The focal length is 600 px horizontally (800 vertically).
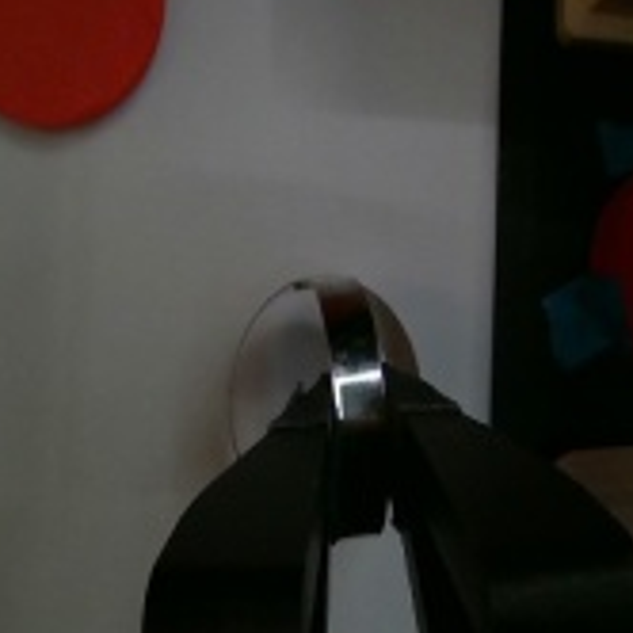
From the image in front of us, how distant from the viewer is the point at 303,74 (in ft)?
0.71

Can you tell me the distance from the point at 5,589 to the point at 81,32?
14.5 cm

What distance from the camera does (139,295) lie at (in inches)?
8.24

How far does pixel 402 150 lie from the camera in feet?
0.72

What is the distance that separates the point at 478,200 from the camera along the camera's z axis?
222mm

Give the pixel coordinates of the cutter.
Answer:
[295, 371]

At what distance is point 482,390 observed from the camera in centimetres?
22.1

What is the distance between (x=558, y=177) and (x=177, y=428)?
157 millimetres

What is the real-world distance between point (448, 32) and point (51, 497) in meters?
0.19

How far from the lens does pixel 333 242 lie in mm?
216

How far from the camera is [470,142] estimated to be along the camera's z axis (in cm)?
22.3

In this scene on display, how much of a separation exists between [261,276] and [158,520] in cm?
7.4

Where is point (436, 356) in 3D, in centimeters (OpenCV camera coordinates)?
(4.4, 1.1, 21.9)

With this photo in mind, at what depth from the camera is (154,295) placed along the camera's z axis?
21.0 centimetres

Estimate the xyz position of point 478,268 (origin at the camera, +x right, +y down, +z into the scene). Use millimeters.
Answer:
(60, -13, 222)
